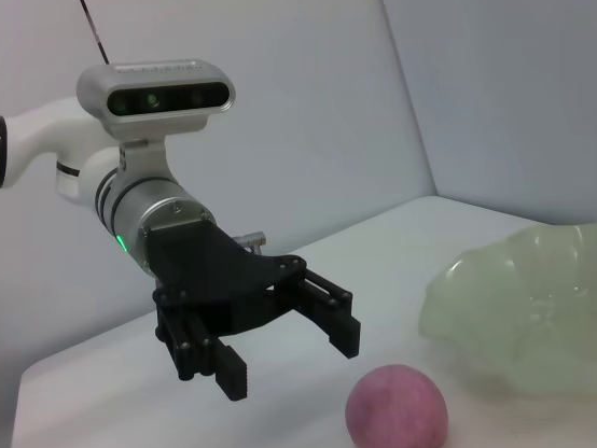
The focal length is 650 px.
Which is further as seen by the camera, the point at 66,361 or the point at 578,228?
the point at 66,361

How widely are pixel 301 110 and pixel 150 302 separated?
0.33 m

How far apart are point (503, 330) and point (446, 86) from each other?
38.8cm

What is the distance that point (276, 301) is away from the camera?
1.235 ft

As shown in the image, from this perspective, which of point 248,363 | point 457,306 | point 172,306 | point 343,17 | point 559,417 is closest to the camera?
point 172,306

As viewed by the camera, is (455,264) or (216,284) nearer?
(216,284)

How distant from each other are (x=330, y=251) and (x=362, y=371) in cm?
31.5

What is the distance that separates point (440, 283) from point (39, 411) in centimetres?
43.1

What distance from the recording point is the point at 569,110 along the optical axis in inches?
25.36

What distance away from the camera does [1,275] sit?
2.647 ft

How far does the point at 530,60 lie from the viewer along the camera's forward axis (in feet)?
2.19

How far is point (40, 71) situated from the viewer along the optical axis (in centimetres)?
78.8

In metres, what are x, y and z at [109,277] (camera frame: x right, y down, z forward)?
(-0.245, 0.069, 0.850)

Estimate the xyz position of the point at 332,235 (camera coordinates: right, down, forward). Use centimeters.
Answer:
(4.8, 1.6, 91.4)

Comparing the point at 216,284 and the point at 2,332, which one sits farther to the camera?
the point at 2,332

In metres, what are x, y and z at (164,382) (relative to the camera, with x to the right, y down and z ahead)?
(-0.133, 0.158, 0.652)

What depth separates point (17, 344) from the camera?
0.83 m

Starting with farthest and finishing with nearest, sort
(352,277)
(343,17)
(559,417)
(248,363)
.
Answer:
(343,17)
(352,277)
(248,363)
(559,417)

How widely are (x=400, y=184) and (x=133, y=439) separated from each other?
534 mm

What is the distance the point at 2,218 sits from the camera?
0.80 metres

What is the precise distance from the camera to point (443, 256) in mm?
729

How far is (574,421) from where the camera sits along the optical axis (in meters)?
0.42

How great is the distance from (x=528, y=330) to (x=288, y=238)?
0.44 meters
